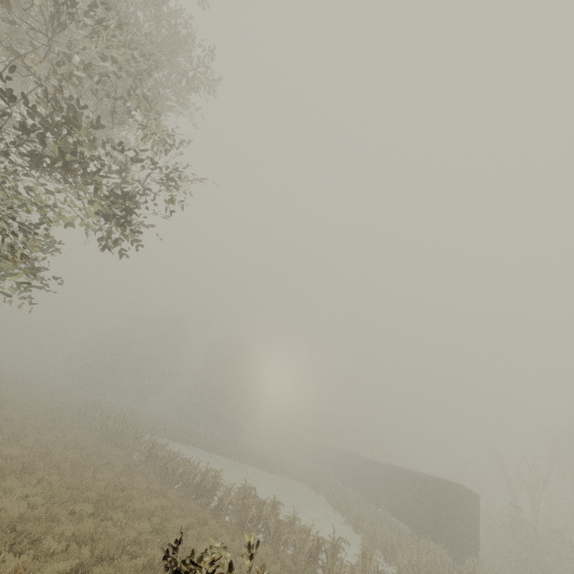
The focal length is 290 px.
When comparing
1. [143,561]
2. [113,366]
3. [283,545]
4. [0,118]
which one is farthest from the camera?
[113,366]

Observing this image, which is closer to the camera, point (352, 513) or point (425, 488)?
point (425, 488)

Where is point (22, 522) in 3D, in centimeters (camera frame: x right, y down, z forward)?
(-751, 670, 816)

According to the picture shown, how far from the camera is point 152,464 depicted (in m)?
19.5

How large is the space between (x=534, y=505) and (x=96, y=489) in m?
32.5

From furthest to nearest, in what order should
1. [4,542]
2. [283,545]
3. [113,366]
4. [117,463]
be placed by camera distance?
1. [113,366]
2. [117,463]
3. [283,545]
4. [4,542]

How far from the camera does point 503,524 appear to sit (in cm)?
2391

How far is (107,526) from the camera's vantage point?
398 inches

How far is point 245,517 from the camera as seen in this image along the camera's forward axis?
14.3 metres

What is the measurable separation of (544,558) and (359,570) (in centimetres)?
1882

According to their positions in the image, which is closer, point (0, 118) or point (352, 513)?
point (0, 118)

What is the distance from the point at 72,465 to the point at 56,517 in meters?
5.88

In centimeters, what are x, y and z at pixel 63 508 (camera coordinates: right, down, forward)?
(-809, 802, 1038)

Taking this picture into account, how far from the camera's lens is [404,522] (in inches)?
893

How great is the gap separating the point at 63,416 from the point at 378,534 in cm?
2755

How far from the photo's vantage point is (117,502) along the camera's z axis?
11578 mm

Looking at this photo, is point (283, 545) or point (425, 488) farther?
point (425, 488)

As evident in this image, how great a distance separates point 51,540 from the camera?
7.68 m
